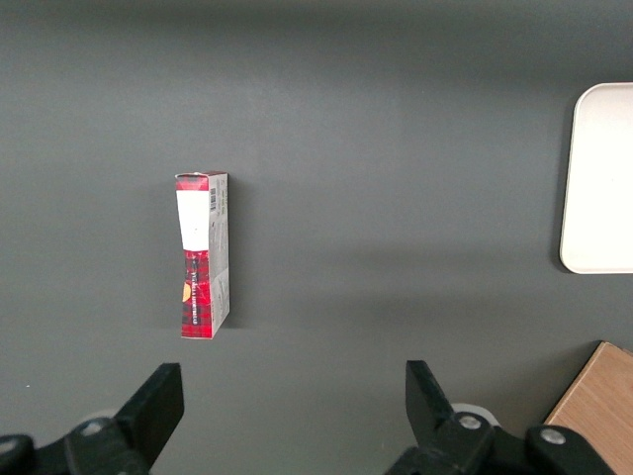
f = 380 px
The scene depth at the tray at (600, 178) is fifty-three centimetres.
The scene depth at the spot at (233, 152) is fifty-two centimetres.
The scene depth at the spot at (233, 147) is fifty-two centimetres.
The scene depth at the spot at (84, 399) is fifty-eight centimetres.
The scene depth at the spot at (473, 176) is fifty-three centimetres.
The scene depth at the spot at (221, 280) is fifty-one centimetres.
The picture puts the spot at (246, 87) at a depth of fifty centimetres.
